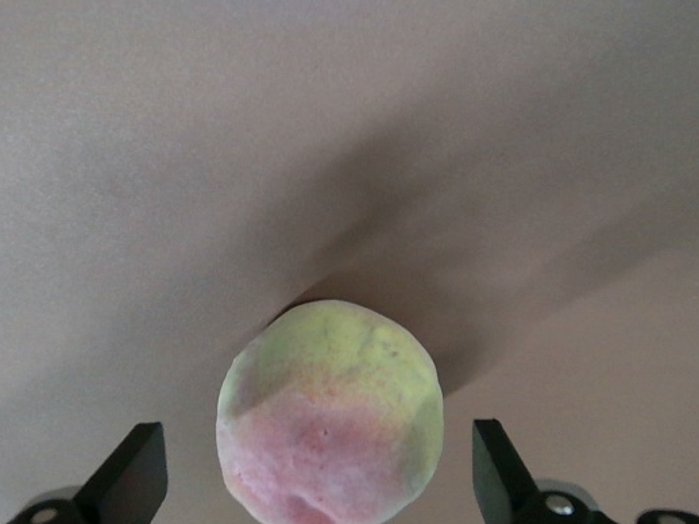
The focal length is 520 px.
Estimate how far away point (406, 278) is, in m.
0.193
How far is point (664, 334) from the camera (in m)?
0.203
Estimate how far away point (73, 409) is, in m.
0.219
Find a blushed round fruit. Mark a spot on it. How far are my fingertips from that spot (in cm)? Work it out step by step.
Where the fingertips would meet: pixel (319, 430), depth ~ 16.4 cm
Blushed round fruit: pixel (331, 420), depth ~ 15.6 cm
Ahead = object depth - fingertip depth = 15.6 - 16.4 = -0.8 cm
Right of the fingertips ~ 0.4 cm
Down from the fingertips ~ -0.6 cm
Distance = sqrt(ahead**2 + right**2 + down**2) = sqrt((-0.8)**2 + 0.4**2 + (-0.6)**2) = 1.1 cm
